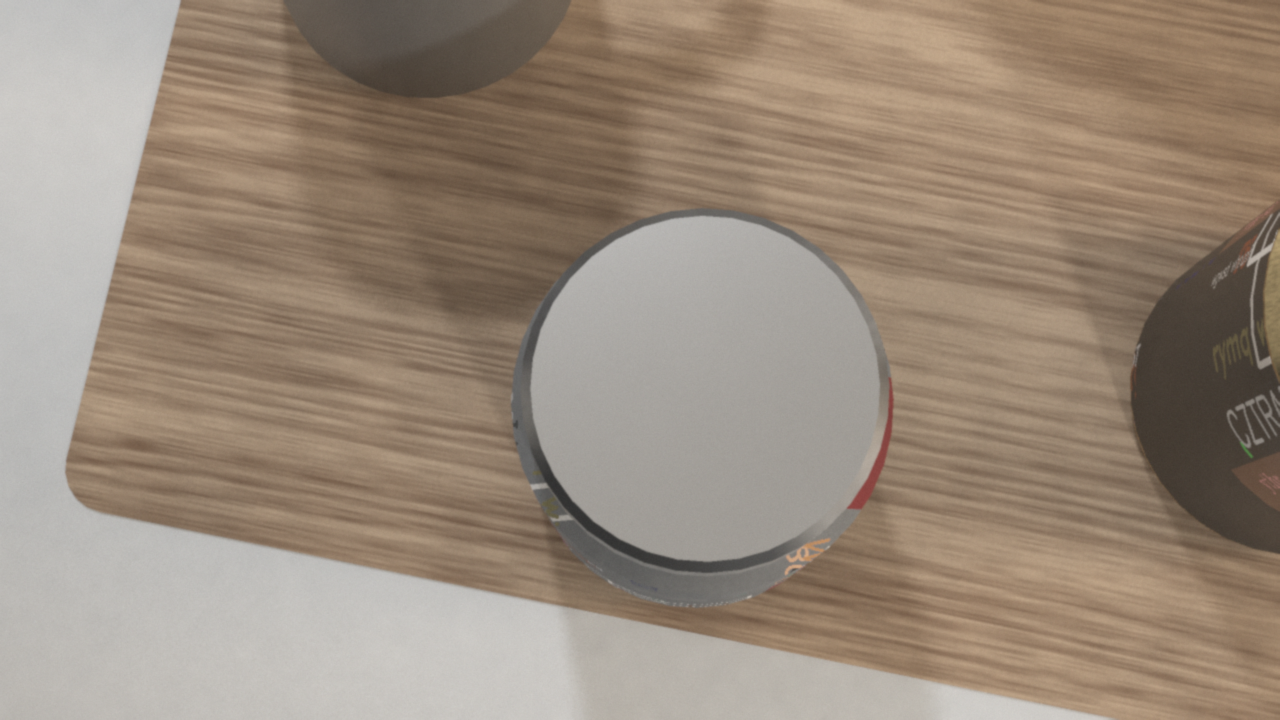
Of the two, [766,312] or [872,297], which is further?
[872,297]

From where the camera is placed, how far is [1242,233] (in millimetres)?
402

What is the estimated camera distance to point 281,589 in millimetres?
458

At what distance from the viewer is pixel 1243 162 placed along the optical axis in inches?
18.62

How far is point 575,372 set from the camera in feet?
1.214

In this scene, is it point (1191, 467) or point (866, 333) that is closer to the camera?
point (866, 333)

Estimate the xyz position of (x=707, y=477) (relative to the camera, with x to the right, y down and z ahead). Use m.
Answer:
(0.012, 0.022, 0.367)

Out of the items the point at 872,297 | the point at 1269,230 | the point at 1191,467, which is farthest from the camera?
the point at 872,297

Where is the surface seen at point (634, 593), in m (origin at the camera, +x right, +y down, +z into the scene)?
(-0.001, 0.052, 0.439)

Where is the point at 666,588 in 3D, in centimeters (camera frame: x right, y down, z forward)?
(0.5, 4.4, 38.3)

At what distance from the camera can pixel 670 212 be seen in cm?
37.7

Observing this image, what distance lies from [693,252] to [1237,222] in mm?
164

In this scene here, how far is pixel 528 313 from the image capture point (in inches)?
18.42

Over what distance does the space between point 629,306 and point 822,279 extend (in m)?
0.037

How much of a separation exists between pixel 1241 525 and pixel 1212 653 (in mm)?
37

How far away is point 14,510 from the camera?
461 millimetres

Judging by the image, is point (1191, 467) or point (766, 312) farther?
point (1191, 467)

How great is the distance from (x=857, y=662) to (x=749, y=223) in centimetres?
12.7

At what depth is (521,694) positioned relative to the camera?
1.490 ft

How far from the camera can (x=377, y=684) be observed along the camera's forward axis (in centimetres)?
45.5

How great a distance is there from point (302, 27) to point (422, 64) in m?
0.033

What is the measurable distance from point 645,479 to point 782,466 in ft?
0.083

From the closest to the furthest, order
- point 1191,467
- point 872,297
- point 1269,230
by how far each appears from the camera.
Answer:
point 1269,230 → point 1191,467 → point 872,297
